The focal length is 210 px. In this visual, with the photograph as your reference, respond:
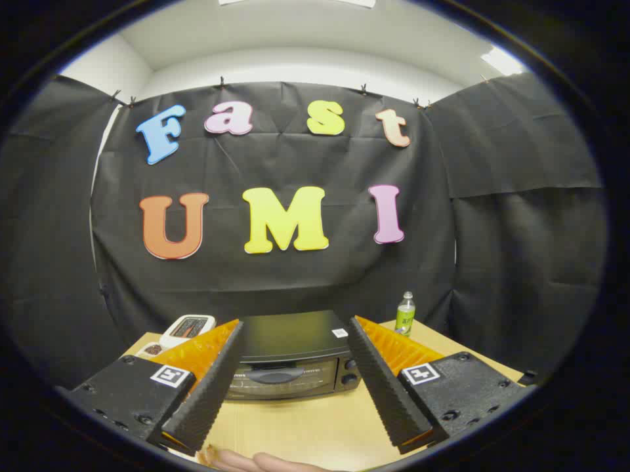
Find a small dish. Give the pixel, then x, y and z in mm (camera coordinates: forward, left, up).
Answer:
[152,349], at (455, 529, -430)

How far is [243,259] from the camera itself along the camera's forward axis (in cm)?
77.6

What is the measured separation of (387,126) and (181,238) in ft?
3.832

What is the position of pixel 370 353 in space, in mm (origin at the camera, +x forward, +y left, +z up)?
(94, -31, -70)

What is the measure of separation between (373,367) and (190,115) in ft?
3.879

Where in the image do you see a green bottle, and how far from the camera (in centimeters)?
[405,314], 59.2 centimeters

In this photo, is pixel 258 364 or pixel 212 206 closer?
pixel 258 364

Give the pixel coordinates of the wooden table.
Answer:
(304, 426)

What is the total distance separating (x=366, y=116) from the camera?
0.959 metres

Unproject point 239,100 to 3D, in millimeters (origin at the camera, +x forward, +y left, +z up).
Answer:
(818, 352, 787)

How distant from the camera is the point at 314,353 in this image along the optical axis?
0.337 metres

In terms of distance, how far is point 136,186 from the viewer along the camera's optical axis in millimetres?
667

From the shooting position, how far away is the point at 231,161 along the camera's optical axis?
2.622 ft

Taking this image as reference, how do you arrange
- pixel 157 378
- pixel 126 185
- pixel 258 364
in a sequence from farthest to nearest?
1. pixel 126 185
2. pixel 258 364
3. pixel 157 378

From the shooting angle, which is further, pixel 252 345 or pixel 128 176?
pixel 128 176

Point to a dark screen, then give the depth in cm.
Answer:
(188, 328), 45.6 cm

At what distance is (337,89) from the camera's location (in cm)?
94.3

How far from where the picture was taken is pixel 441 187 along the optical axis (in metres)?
0.990

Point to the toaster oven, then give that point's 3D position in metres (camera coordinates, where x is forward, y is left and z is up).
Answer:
[291,357], at (0.325, 0.037, -0.249)

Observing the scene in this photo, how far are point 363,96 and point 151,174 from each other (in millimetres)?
1210

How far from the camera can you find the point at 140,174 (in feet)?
2.220

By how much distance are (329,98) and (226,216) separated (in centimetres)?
88.7
